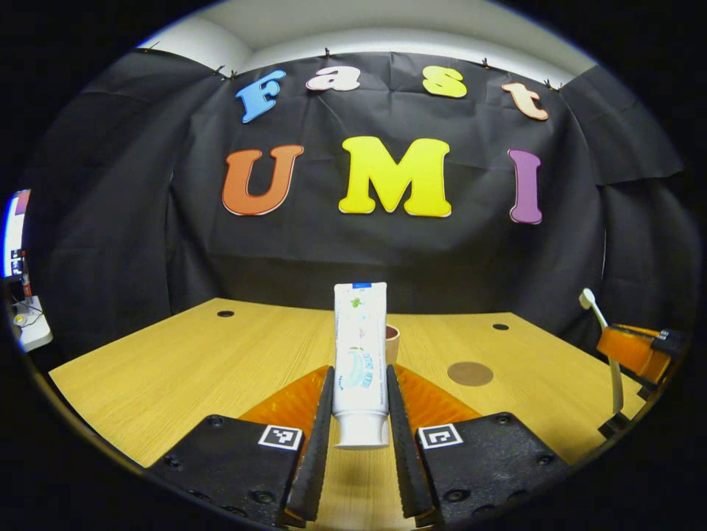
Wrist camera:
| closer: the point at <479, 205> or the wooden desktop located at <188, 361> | The wooden desktop located at <188, 361> |
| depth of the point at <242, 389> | 11.4 inches |
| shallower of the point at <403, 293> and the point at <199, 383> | The point at <199, 383> |
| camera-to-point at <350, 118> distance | 26.3 inches |
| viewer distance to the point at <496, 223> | 24.9 inches |
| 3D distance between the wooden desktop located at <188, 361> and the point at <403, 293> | 23.5 inches |
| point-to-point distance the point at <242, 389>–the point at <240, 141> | 34.1 inches |
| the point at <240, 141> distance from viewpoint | 26.8 inches |
